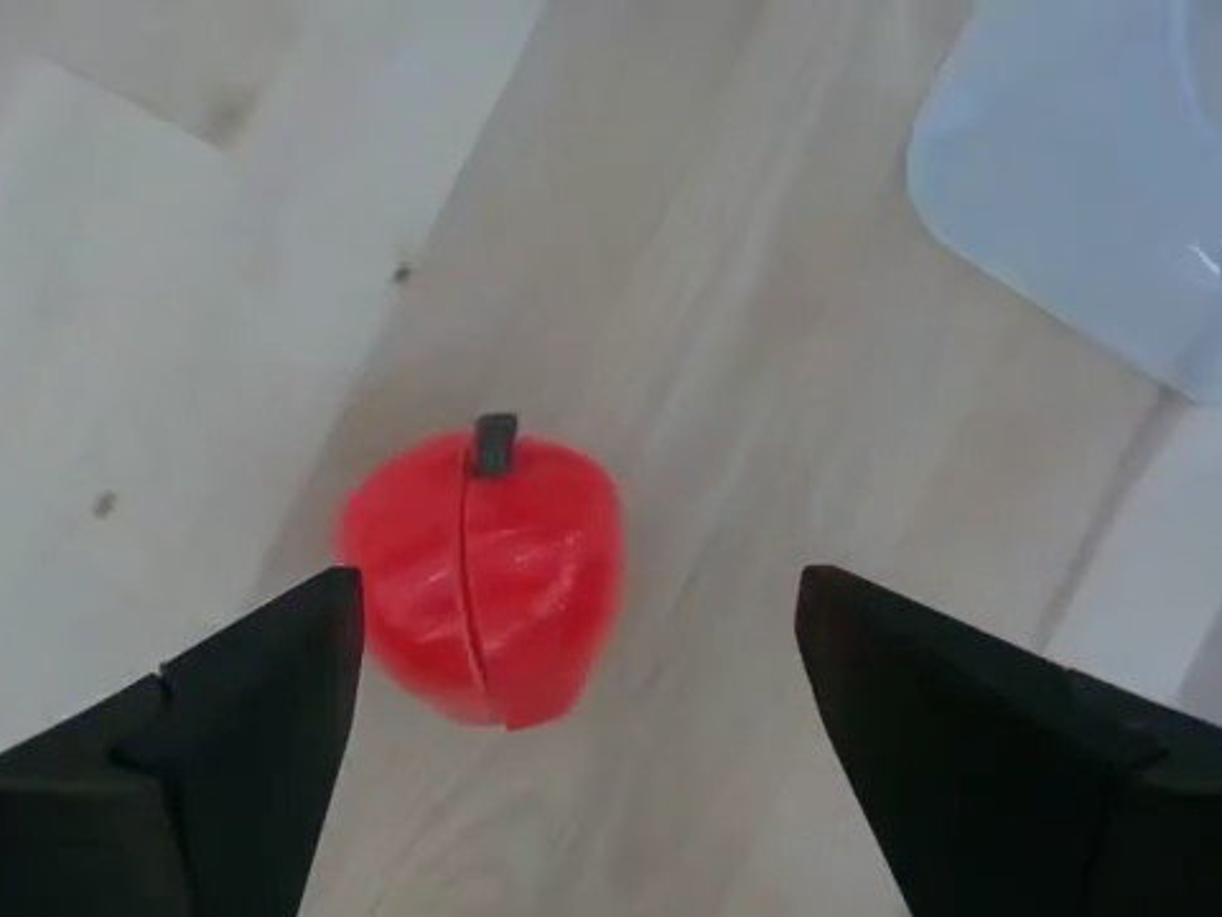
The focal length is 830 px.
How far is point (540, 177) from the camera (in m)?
0.190
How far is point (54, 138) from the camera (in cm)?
17.5
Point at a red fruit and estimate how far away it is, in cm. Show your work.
Pixel: (482, 520)
Opposite edges: (353, 497), (606, 634)
Size in pixels = √((606 - 353)² + (634 - 497)²) = 288 px
Real size ≈ 5.5 cm
Depth = focal length × real size / size in pixels = 830 × 5.5 / 288 = 15.9 cm
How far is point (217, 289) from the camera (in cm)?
18.2
